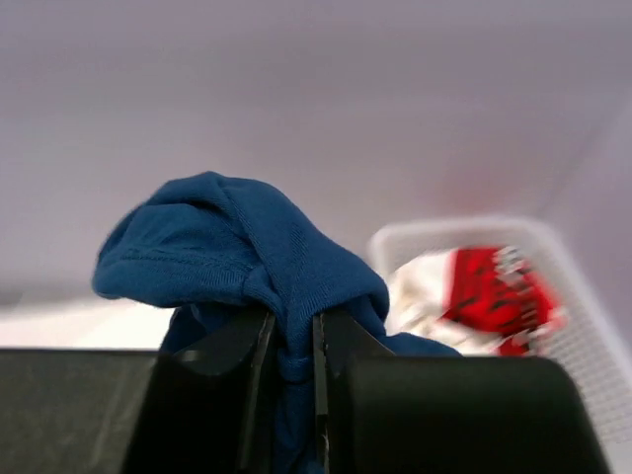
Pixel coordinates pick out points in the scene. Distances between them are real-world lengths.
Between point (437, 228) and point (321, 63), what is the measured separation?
0.303m

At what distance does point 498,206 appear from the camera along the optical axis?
55.4cm

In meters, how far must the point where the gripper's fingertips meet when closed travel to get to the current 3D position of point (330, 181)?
0.341

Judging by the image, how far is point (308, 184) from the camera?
476 mm

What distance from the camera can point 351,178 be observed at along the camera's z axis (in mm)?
477

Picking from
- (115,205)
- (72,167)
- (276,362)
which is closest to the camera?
(276,362)

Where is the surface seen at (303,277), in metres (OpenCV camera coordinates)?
(-0.004, 0.010, 0.109)

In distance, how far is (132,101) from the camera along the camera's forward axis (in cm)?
36.6

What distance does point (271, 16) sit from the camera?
324 mm

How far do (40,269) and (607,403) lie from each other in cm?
74.3

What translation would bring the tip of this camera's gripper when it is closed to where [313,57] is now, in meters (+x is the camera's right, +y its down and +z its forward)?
(0.004, -0.188, 0.206)

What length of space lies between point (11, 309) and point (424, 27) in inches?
27.37

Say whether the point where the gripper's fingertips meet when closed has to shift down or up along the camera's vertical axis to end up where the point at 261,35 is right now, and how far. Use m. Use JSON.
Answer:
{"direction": "up", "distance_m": 0.198}

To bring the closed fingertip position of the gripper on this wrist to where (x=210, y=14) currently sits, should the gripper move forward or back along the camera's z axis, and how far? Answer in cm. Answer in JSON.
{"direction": "forward", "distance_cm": 16.8}

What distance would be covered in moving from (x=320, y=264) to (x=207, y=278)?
3.3cm

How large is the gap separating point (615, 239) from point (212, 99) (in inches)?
18.61

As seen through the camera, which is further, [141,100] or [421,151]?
[421,151]

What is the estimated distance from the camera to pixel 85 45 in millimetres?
324

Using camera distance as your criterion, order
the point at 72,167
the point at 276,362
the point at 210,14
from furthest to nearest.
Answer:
1. the point at 72,167
2. the point at 210,14
3. the point at 276,362

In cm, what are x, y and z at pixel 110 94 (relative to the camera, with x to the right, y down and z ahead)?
(-19.3, -13.9, 35.8)

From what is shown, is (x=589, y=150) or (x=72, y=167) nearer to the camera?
(x=72, y=167)

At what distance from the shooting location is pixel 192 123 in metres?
0.393

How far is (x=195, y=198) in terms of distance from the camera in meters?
0.131

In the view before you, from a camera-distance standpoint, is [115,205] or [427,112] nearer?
[427,112]

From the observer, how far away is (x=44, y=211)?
0.458m

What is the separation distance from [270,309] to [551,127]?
1.576ft

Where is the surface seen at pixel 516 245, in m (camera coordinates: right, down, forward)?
(0.298, 0.004, 0.571)
